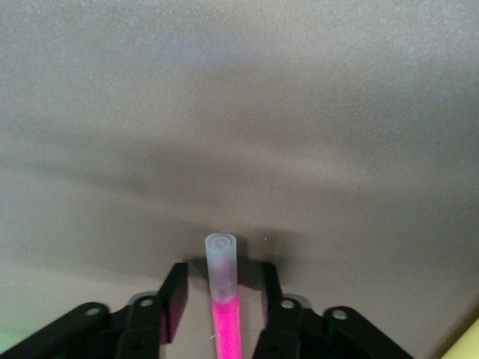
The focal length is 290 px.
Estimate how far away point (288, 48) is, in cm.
10.4
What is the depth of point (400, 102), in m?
0.11
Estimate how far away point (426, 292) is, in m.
0.15
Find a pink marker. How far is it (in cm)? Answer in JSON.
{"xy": [220, 243], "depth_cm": 14.3}
